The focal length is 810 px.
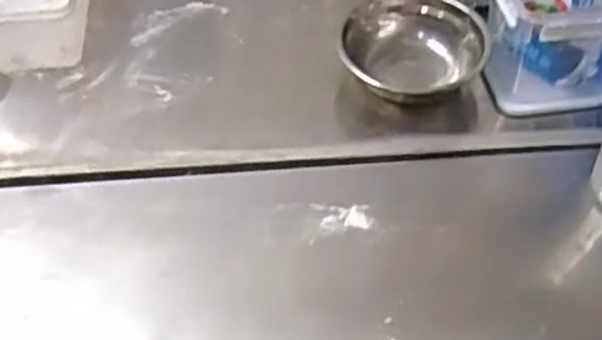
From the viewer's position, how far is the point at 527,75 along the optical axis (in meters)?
0.782

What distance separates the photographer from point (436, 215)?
0.709 metres

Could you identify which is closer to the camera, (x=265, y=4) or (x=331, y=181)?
(x=331, y=181)

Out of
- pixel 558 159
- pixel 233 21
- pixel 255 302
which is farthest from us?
pixel 233 21

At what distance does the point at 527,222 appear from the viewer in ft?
2.321

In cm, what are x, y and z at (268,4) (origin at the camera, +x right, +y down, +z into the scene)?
(-3.6, -18.2, 88.9)

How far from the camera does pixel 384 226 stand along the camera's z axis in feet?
2.295

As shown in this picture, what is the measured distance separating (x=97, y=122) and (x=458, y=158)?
34.3 centimetres

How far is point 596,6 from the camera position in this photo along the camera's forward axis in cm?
71.2

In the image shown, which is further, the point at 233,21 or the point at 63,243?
the point at 233,21

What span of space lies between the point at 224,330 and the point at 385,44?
0.340 m

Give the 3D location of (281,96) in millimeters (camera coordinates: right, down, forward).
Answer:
(-18, -72, 789)

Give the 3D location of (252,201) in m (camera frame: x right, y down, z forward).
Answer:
(-0.043, 0.028, 0.720)

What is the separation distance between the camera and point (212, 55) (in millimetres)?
849

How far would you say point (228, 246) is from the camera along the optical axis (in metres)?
0.698

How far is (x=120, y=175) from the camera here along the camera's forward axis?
29.35 inches

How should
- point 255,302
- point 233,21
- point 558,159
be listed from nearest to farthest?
point 255,302
point 558,159
point 233,21

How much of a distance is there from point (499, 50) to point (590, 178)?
167 mm

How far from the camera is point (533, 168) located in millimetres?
736

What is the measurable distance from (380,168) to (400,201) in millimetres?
42

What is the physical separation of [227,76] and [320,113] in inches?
4.40

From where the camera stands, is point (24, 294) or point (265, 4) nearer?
point (24, 294)

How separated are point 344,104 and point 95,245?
0.262 metres
